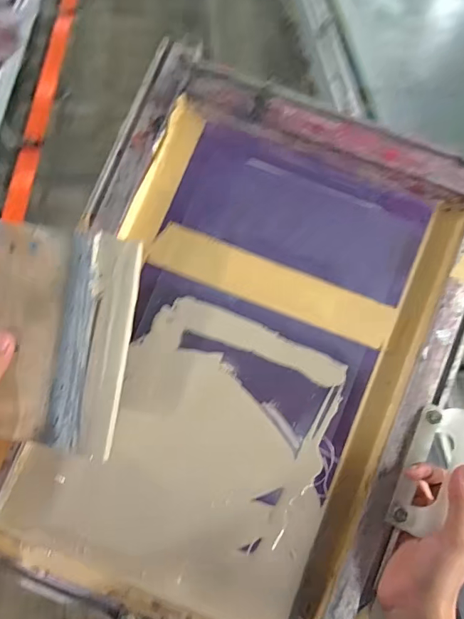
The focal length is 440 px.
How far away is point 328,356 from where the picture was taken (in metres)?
0.448

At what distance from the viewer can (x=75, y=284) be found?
36.4 cm

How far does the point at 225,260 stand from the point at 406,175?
0.649 ft

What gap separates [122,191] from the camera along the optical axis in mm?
464

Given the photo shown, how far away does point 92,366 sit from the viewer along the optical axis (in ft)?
1.193

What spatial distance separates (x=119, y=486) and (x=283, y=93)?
0.431 metres

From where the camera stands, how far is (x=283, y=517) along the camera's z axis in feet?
1.302

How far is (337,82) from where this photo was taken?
56.90 inches

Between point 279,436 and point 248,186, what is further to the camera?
point 248,186

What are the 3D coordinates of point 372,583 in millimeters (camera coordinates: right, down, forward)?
(128, 250, 359)

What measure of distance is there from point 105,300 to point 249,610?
0.311 meters

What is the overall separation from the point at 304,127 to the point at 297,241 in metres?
0.111

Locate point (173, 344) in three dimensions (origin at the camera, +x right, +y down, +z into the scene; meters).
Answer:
(-0.062, 0.040, 0.451)

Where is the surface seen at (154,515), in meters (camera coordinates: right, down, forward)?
(-0.079, 0.206, 0.400)

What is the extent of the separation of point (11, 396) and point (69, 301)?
0.316 feet

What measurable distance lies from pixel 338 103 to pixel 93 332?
4.170 ft

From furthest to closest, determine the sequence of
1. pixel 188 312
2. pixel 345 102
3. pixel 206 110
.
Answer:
pixel 345 102
pixel 206 110
pixel 188 312

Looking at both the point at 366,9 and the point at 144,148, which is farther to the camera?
the point at 366,9

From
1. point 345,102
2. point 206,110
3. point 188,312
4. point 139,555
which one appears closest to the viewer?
point 139,555

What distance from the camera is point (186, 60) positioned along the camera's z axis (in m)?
0.512

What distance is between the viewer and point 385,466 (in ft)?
1.286

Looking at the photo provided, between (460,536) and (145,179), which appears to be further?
(145,179)

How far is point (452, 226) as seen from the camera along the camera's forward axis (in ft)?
1.584
